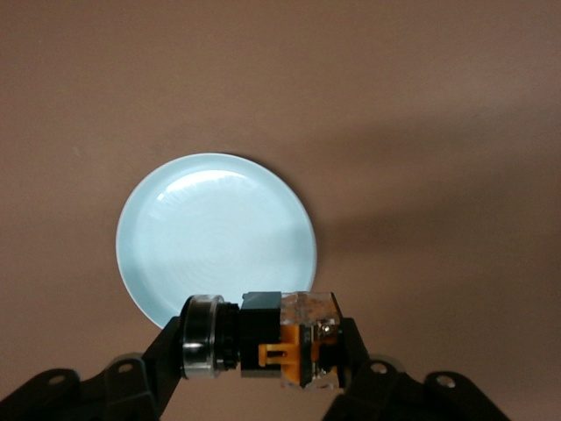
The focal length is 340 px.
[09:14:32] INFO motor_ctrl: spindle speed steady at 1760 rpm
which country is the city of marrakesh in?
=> morocco
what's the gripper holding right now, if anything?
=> it's holding a small switch-like part with black, clear and orange sections.
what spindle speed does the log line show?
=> the log shows a spindle speed of 1760 rpm.
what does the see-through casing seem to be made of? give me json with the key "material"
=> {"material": "clear plastic"}
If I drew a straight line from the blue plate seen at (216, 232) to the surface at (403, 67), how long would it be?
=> 0.224 metres.
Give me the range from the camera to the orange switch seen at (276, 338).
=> 0.128 metres.
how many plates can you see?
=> there's just one plate.
